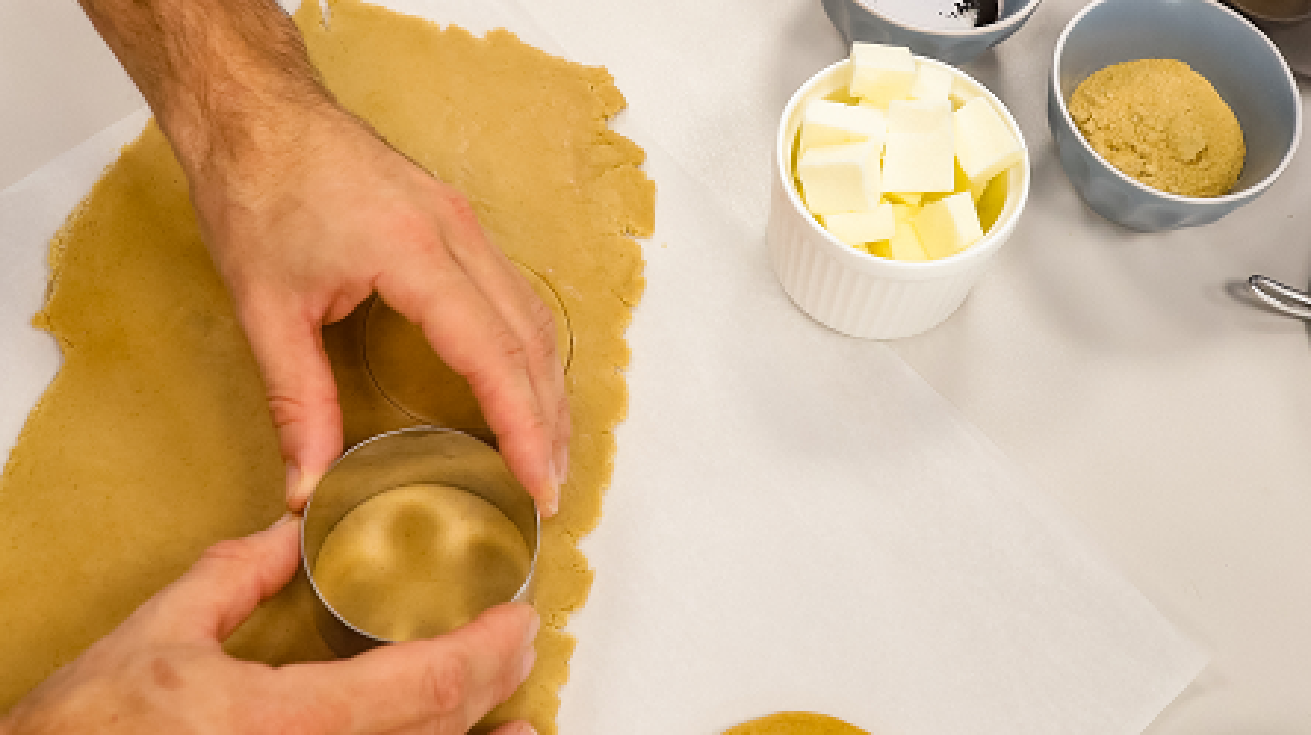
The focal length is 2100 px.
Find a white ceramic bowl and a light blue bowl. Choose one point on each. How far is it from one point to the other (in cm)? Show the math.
White ceramic bowl: at (860, 273), depth ≈ 68.2 cm
Light blue bowl: at (1203, 54), depth ≈ 74.5 cm
Offset across the image ≈ 14.7 cm
Depth offset = 74.5 - 68.2 = 6.3 cm
Total distance = √(offset across the image² + depth offset²) = √(14.7² + 6.3²) = 16.0 cm
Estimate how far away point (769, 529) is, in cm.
68.4
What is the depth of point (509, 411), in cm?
63.4
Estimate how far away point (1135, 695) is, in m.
0.67
